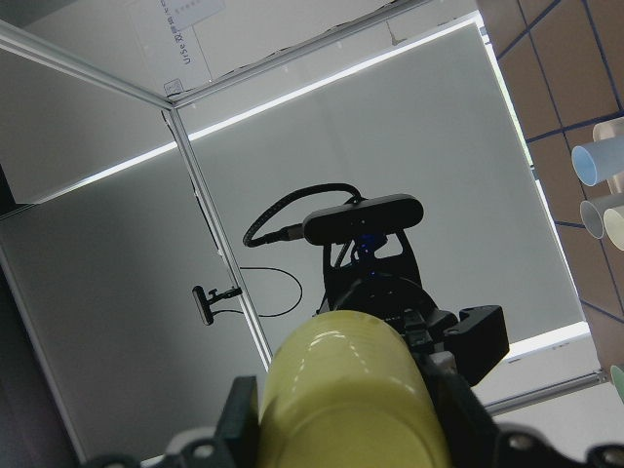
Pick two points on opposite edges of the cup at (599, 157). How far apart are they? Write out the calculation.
True size ≈ 6.8 cm
Edge pixels: (596, 142), (605, 180)
Size in the image = √((605 − 596)² + (180 − 142)²) = 39 px
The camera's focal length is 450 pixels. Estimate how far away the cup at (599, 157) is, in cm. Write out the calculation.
Depth = focal length × true size / size in the image = 450 × 6.8 / 39 = 78.5 cm
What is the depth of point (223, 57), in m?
2.506
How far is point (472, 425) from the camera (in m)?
0.119
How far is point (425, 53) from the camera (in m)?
2.400
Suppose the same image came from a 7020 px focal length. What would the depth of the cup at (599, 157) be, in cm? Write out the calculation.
Depth = focal length × true size / size in the image = 7020 × 6.8 / 39 = 1224.0 cm
